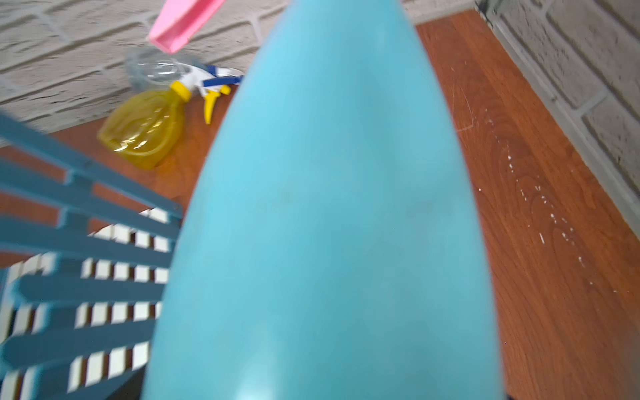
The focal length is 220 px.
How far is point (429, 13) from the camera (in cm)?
42.2
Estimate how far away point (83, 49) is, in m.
0.38
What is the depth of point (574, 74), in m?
0.28
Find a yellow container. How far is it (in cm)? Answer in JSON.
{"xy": [141, 131], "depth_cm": 35.5}
